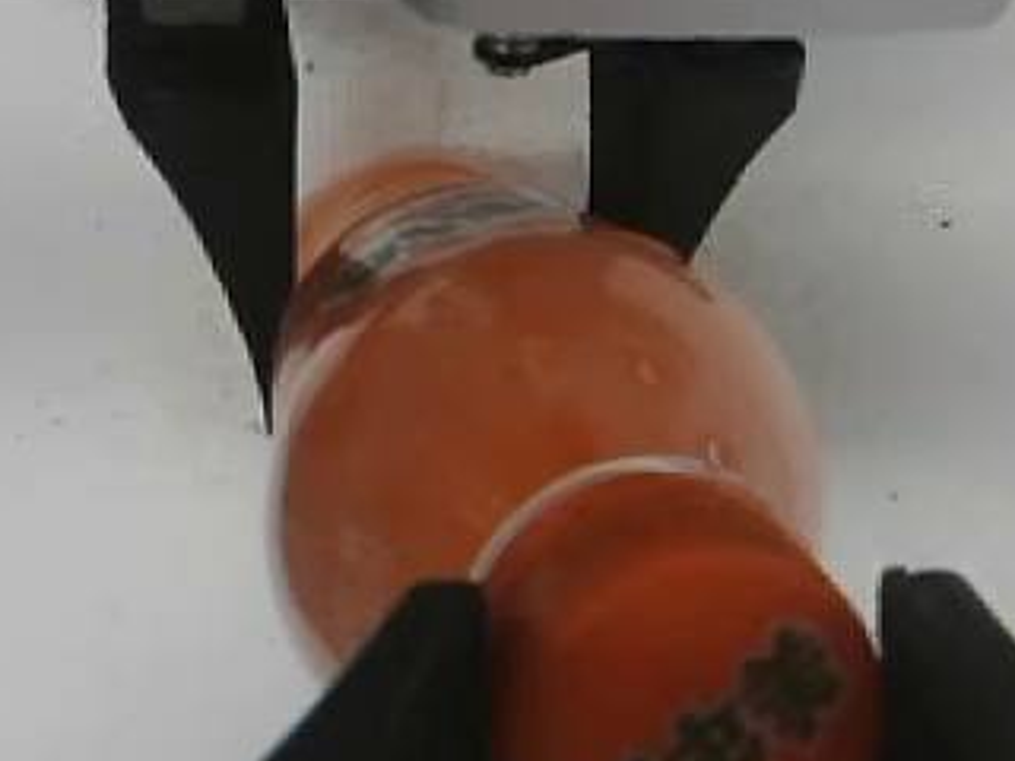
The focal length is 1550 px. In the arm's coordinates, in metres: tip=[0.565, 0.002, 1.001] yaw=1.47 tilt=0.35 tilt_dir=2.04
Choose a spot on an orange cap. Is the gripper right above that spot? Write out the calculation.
Orange cap: pixel (686, 730)
Going straight down, the gripper lands at: (687, 702)
Gap right in the image ≈ -0.003 m
Gap up in the image ≈ 0.002 m
Image right, in the arm's axes = (cos(yaw), sin(yaw)) = (cos(1.47), sin(1.47)) = (0.101, 0.995)
Image up, in the arm's axes = (-sin(yaw), cos(yaw)) = (-0.995, 0.101)
Move = gap right × image right + gap up × image up = -0.003 × (0.101, 0.995) + 0.002 × (-0.995, 0.101) = (-0.002, -0.003) m
Target = tip + move = (0.565, 0.002) + (-0.002, -0.003) = (0.563, -0.001) m
Distance to move = √((-0.002)² + (-0.003)²) = 0.004 m
Lined up (within 0.02 m)? 0.004 < 0.02, so yes
